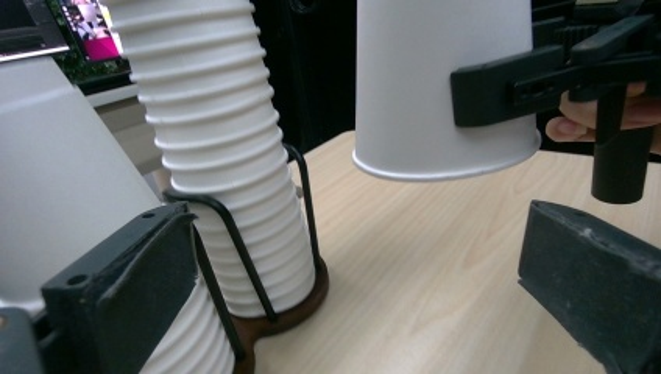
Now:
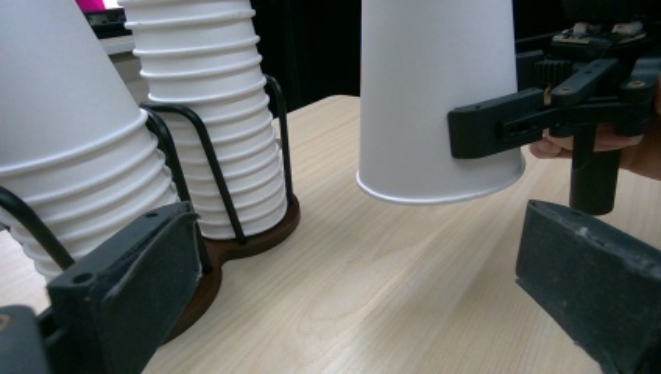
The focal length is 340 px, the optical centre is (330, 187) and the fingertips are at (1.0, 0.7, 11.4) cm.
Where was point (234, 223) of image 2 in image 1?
[264, 301]
